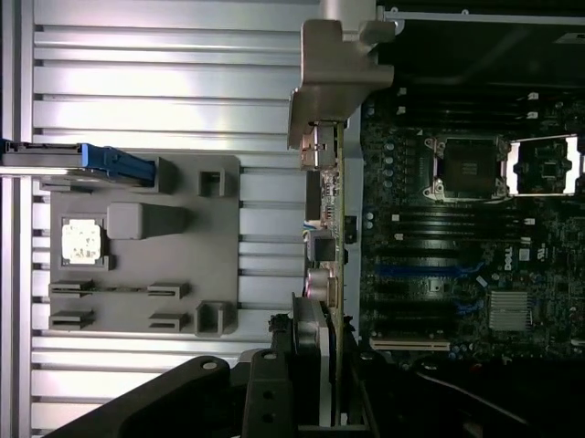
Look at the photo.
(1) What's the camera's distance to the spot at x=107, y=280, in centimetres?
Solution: 41.7 centimetres
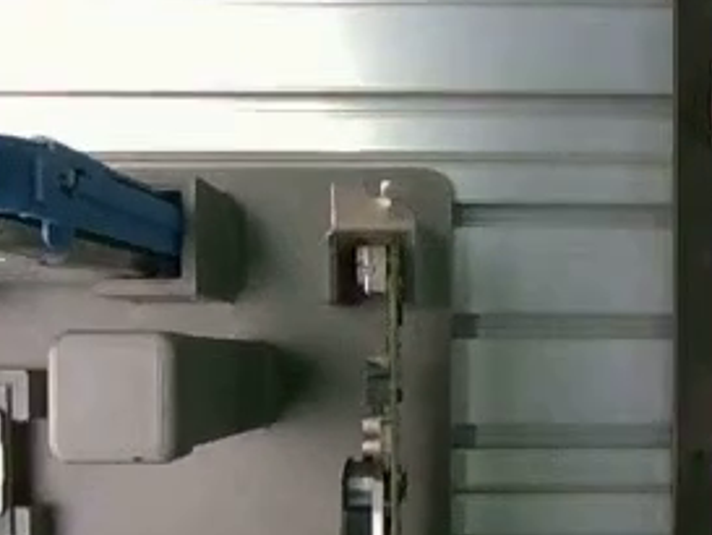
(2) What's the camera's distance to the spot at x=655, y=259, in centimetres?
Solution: 36.1 centimetres
